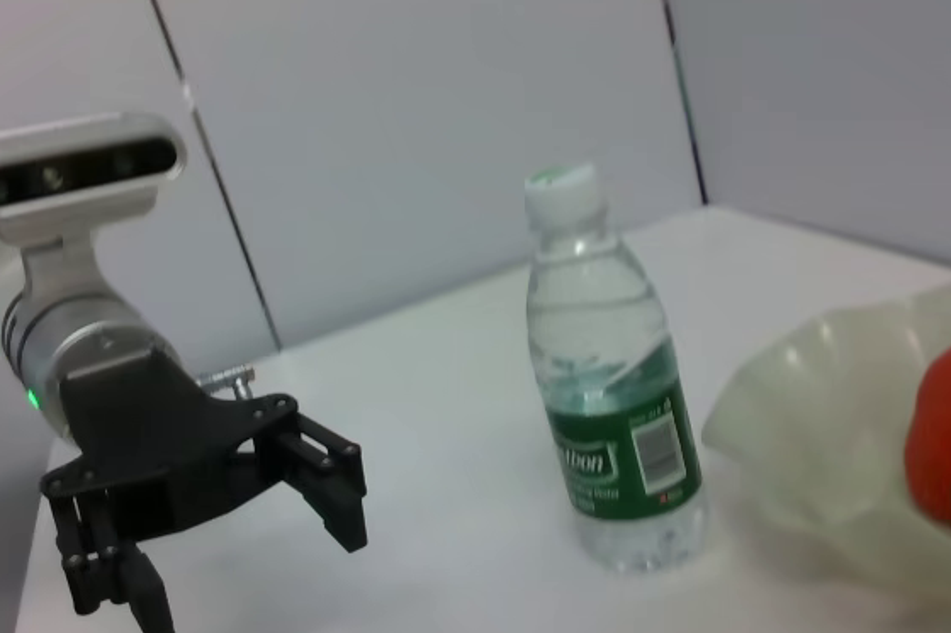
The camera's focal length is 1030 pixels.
What is the real-world size of the bottle near (x=613, y=403) at its longest in cm? Answer in a sentence. -> It measures roughly 17.9 centimeters.
Given the plate near (x=841, y=438) and the bottle near (x=613, y=403), return the one closer to the camera. Answer in a sentence. -> The nearer one is the bottle.
I need the width of the bottle near (x=613, y=403). I need it in cm. Tell me briefly. -> Roughly 5.7 centimeters.
